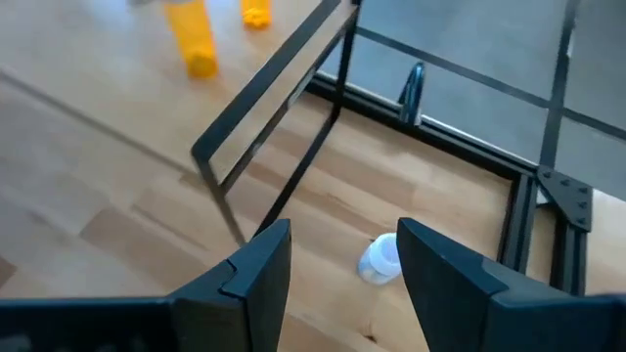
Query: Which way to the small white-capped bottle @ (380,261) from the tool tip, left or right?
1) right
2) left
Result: 1
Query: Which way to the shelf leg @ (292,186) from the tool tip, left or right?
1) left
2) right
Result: 1
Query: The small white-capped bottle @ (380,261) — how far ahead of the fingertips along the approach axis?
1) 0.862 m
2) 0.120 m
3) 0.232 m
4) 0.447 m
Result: 2
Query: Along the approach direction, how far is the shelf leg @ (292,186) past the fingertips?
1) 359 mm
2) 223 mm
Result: 2
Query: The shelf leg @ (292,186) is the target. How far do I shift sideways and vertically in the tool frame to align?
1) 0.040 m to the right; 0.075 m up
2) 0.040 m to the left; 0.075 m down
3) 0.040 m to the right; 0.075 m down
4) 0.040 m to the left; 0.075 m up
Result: 2
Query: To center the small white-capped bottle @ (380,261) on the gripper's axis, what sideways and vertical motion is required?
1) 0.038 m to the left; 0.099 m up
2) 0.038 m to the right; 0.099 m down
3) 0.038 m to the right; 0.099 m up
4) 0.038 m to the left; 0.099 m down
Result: 2
